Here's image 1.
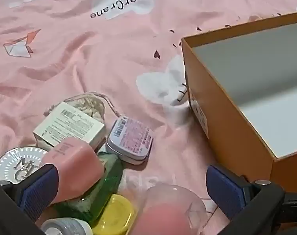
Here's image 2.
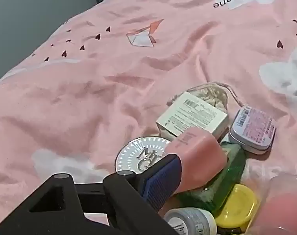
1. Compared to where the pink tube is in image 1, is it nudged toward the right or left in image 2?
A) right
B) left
A)
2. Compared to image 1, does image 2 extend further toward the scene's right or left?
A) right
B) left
B)
